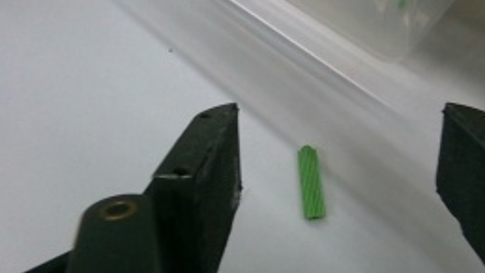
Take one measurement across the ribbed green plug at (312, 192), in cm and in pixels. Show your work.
Actual size ≈ 2.6 cm
Edge pixels: (307, 146), (315, 220)
Size in pixels = sqrt((315 - 307)^2 + (220 - 146)^2) = 74 px
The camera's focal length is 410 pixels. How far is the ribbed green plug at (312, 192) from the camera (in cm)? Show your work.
Depth = focal length * actual size / size in pixels = 410 * 2.6 / 74 = 14.4 cm
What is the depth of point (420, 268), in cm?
12.3
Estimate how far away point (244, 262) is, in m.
0.130
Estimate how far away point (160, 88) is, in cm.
16.5
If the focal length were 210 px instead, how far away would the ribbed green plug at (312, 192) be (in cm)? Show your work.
Depth = focal length * actual size / size in pixels = 210 * 2.6 / 74 = 7.4 cm
